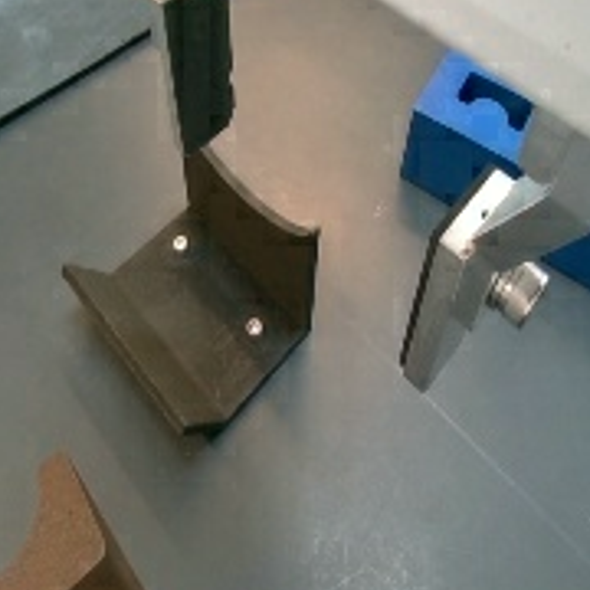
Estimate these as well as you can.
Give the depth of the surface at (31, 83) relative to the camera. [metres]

around 0.436 metres

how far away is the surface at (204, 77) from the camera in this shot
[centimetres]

around 14.1 centimetres

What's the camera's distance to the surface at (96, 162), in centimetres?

around 41.2 centimetres

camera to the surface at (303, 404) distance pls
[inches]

around 12.5 inches

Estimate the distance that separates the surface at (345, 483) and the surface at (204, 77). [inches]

around 8.2 inches

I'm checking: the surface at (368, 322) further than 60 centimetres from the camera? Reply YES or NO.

NO

